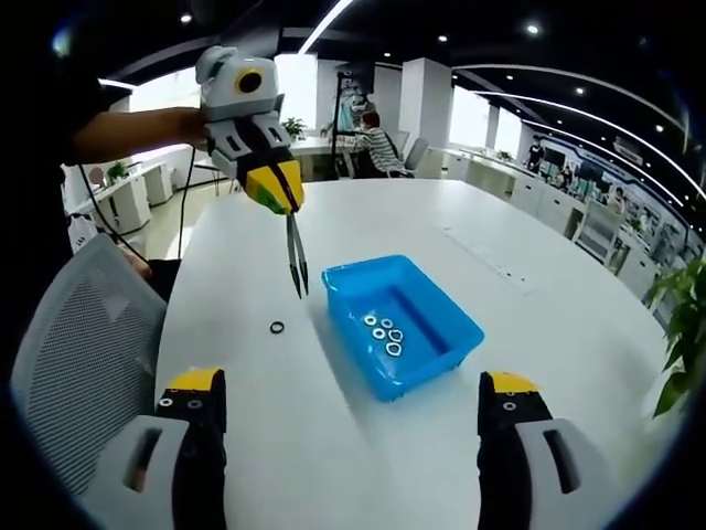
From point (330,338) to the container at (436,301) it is 134 millimetres.
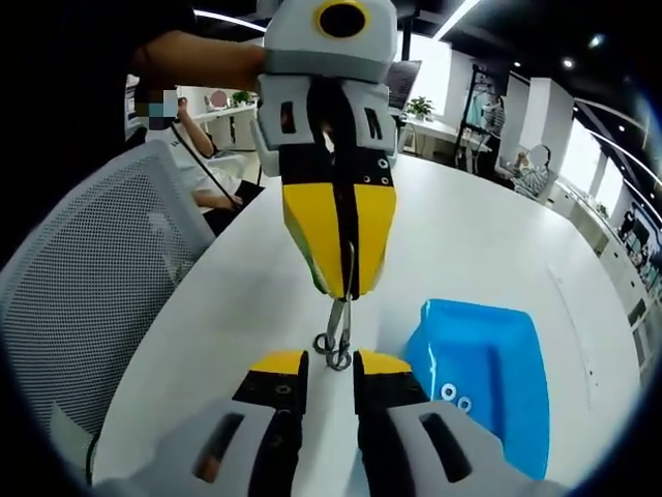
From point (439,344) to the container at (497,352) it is 71 millimetres.
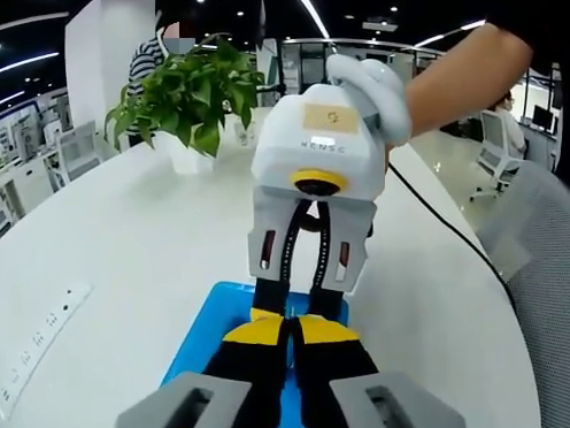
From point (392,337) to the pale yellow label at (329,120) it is 215 millimetres.
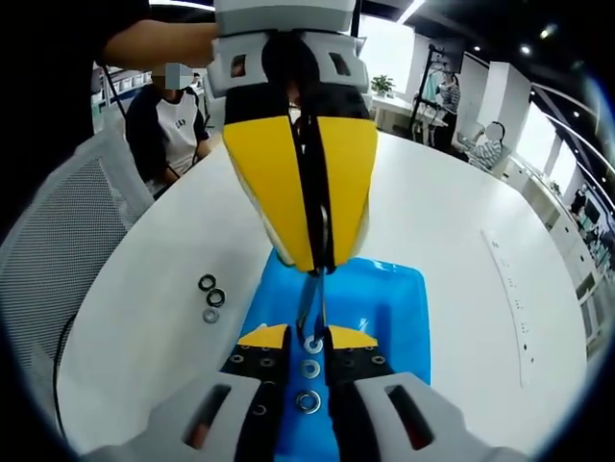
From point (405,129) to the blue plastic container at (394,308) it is 2729 millimetres.
